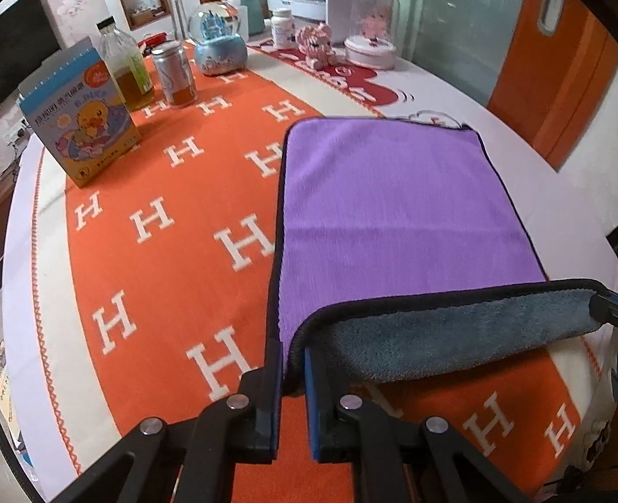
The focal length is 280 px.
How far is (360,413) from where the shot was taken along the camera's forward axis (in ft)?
0.229

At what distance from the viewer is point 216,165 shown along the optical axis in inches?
11.88

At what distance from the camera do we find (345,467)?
15.8 cm

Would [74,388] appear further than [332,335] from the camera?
Yes

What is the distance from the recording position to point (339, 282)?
8.88 inches

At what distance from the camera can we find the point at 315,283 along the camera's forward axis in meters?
0.225

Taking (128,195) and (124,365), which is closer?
(124,365)

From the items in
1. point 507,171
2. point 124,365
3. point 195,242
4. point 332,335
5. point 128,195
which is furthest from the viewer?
point 507,171

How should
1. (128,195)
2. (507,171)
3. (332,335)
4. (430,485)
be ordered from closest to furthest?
(430,485) → (332,335) → (128,195) → (507,171)

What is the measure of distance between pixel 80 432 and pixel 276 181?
1.071 ft

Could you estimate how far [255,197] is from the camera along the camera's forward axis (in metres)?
0.277

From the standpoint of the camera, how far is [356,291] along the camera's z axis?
0.222m

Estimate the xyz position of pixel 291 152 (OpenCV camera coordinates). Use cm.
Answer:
(-1.8, -11.2, 30.1)

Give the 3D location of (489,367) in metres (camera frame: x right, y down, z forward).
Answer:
(0.162, 0.096, 0.194)

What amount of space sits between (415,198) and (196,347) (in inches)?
9.89

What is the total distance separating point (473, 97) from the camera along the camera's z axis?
49.1cm

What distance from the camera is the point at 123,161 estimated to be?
1.045 ft

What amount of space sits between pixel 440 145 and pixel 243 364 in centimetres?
34.3

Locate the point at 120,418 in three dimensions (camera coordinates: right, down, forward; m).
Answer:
(-0.158, 0.138, 0.165)

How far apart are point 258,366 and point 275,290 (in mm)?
63

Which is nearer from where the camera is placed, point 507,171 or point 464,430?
point 464,430

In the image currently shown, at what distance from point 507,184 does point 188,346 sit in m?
0.422

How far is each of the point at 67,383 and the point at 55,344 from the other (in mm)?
49
